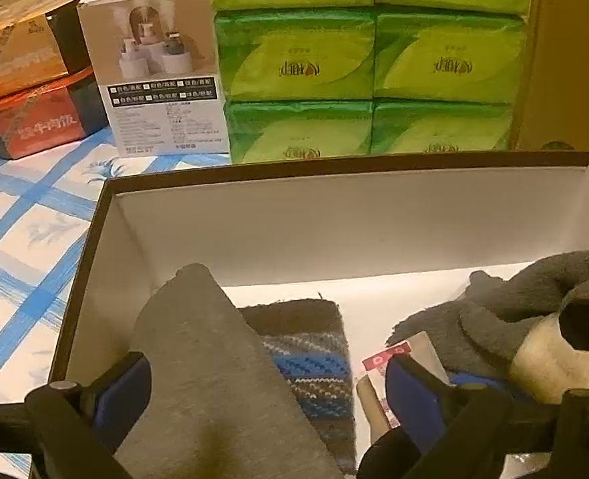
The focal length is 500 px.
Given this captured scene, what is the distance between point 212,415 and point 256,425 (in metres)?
0.023

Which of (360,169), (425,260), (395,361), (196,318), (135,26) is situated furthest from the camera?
(135,26)

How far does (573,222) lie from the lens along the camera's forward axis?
1.106ft

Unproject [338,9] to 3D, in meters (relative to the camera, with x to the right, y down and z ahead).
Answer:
(0.037, -0.182, 0.367)

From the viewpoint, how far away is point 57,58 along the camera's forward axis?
1.546 ft

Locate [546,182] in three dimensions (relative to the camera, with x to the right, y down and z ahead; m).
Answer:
(0.179, -0.040, 0.320)

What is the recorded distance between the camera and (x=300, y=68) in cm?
40.2

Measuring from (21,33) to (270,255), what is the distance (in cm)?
35.4

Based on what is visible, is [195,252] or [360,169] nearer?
[360,169]

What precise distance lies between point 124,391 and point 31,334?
11.90 inches

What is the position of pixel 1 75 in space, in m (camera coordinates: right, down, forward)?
(-0.318, -0.181, 0.456)

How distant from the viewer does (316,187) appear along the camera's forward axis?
0.317 metres

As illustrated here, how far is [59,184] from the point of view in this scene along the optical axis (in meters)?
0.491

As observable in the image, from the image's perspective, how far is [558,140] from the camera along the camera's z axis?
406mm

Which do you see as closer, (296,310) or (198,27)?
(296,310)

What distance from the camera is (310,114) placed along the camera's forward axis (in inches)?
16.92

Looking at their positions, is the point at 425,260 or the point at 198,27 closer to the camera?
the point at 425,260

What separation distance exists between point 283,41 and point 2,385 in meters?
0.356

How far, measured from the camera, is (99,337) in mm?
262

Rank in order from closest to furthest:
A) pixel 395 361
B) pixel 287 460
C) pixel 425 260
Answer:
pixel 395 361
pixel 287 460
pixel 425 260

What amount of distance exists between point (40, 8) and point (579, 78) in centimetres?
52.5

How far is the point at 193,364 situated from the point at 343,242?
0.144 meters

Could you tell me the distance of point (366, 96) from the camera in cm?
41.6
